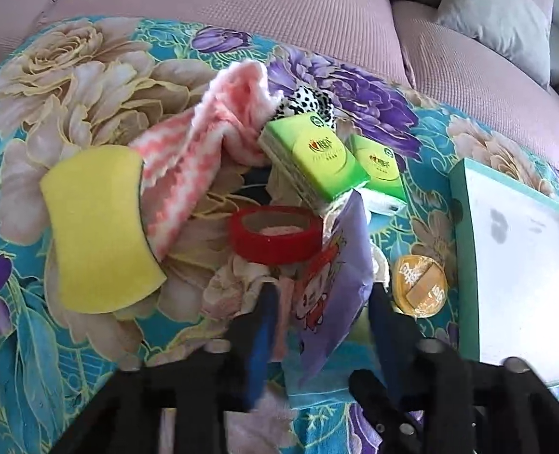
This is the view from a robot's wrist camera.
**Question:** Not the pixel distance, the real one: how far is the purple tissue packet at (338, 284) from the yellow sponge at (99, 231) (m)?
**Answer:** Close to 0.140 metres.

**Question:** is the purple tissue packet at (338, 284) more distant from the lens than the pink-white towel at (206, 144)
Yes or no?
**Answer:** No.

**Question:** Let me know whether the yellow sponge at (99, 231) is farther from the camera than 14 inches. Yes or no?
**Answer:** No.

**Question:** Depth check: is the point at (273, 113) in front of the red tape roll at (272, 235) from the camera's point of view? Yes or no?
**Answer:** No.

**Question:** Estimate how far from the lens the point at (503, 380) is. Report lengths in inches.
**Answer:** Depth: 2.3 inches.

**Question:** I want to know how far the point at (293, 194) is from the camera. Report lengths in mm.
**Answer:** Looks like 191 millimetres.

